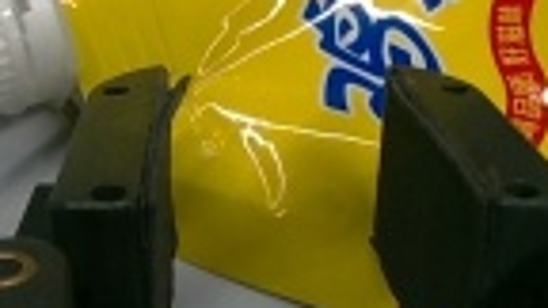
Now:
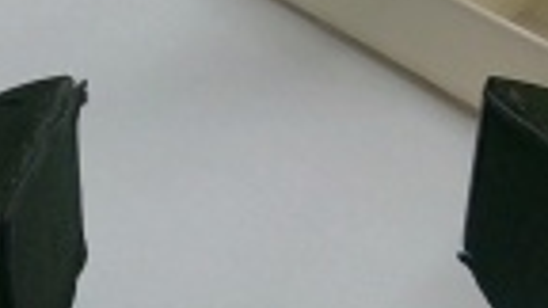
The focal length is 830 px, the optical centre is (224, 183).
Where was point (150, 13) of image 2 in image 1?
out of view
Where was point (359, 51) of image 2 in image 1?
out of view
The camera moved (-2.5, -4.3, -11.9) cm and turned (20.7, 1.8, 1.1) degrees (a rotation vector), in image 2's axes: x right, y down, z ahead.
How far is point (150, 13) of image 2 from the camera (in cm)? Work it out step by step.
Match in image 1: out of view, so can't triangulate
Depth ≈ 40.1 cm
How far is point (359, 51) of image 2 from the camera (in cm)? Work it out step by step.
Match in image 1: out of view, so can't triangulate
Depth ≈ 41.4 cm
